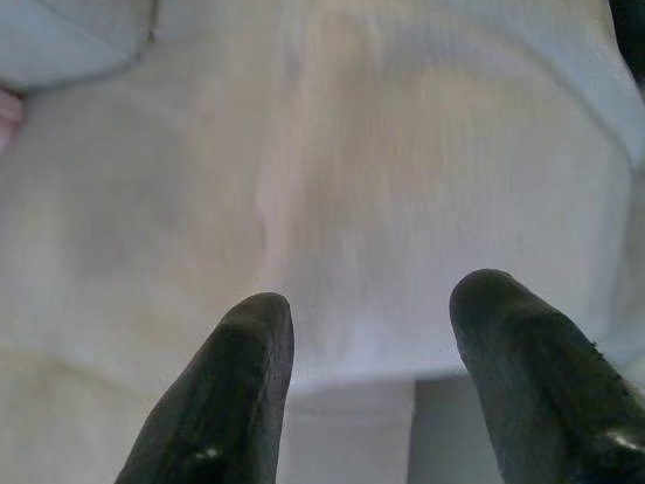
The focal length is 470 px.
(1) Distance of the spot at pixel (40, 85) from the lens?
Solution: 45.0cm
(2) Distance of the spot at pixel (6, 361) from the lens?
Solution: 44.1cm
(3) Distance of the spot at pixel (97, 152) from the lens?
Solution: 39.7cm
